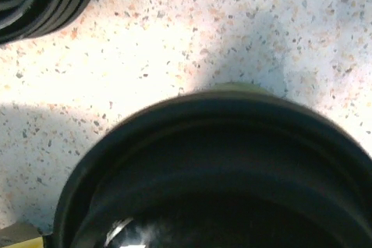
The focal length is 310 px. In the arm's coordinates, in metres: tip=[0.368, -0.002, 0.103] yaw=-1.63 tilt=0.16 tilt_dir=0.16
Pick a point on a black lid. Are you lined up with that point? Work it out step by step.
Black lid: pixel (232, 224)
Where the gripper would land: (230, 247)
Offset right in the image ≈ 0.001 m
Offset up in the image ≈ 0.026 m
Image right, in the arm's axes = (cos(yaw), sin(yaw)) = (cos(-1.63), sin(-1.63)) = (-0.059, -0.998)
Image up, in the arm's axes = (-sin(yaw), cos(yaw)) = (0.998, -0.059)
Move = offset right · image right + offset up · image up = 0.001 · (-0.059, -0.998) + 0.026 · (0.998, -0.059) = (0.026, -0.003) m
Goal = tip + move = (0.368, -0.002) + (0.026, -0.003) = (0.394, -0.005) m
Length of the move = √(0.026² + (-0.003)²) = 0.026 m
Lined up (within 0.02 m)? 0.026 ≥ 0.02, so no
